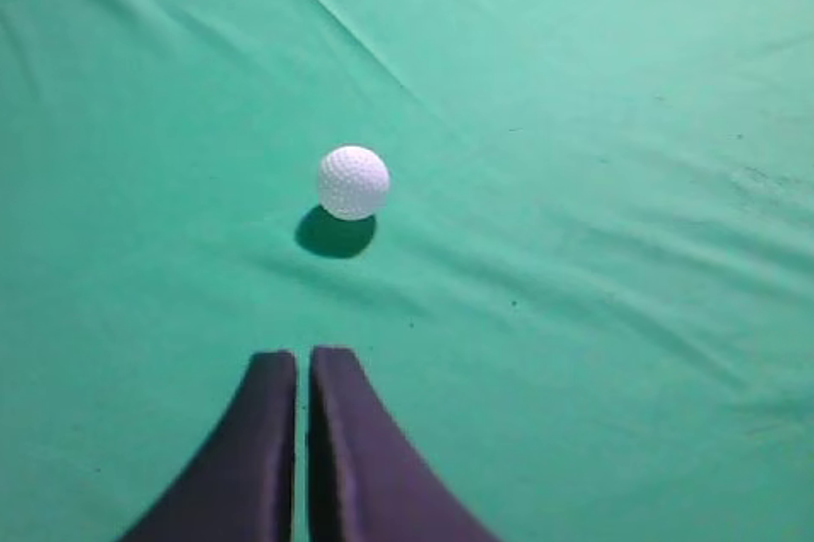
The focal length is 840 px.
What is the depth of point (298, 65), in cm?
58.7
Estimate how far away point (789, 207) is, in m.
0.465
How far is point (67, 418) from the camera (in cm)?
37.2
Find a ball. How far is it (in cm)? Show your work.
Pixel: (353, 178)
Edges: (354, 147), (354, 220)
Size in pixels = 220 - 147 = 73 px
Actual size ≈ 3.9 cm
Distance = focal length · actual size / size in pixels = 840 · 3.9 / 73 = 44.9 cm
